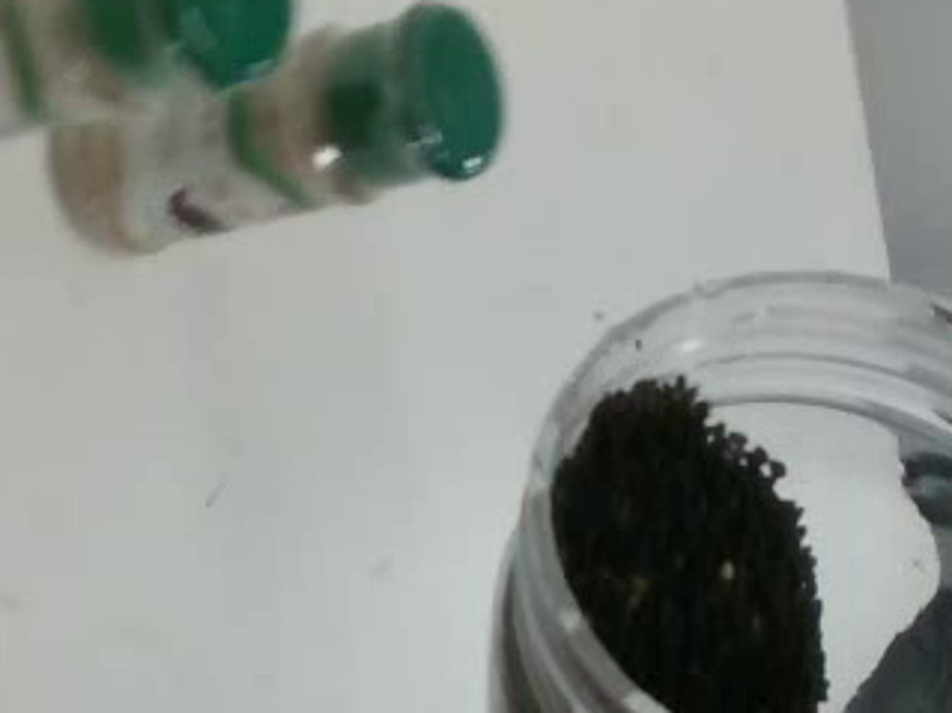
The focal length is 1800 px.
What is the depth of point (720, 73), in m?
0.695
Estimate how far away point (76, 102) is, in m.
0.339
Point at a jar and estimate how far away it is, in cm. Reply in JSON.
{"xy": [380, 105], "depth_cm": 36.8}
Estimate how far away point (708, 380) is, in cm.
18.7
